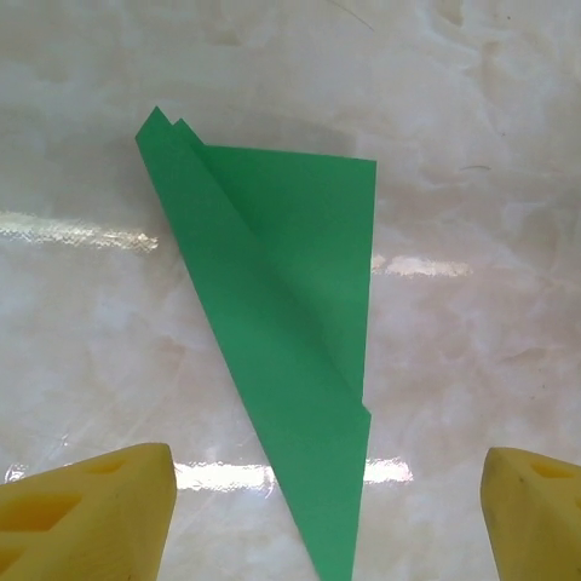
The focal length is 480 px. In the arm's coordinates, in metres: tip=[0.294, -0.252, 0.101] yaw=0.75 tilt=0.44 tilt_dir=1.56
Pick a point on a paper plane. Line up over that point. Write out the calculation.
Paper plane: at (286, 339)
Going straight down, the gripper lands at: (257, 358)
Offset right in the picture ≈ 0.010 m
Offset up in the picture ≈ 0.007 m
Picture right, in the arm's axes = (cos(yaw), sin(yaw)) = (cos(0.75), sin(0.75)) = (0.732, 0.682)
Picture up, in the arm's axes = (-sin(yaw), cos(yaw)) = (-0.682, 0.732)
Move = offset right * picture right + offset up * picture up = 0.010 * (0.732, 0.682) + 0.007 * (-0.682, 0.732) = (0.003, 0.012) m
Goal = tip + move = (0.294, -0.252) + (0.003, 0.012) = (0.297, -0.240) m
Length of the move = sqrt(0.003^2 + 0.012^2) = 0.012 m
Already lined up (within 0.02 m)? 0.012 < 0.02, so yes
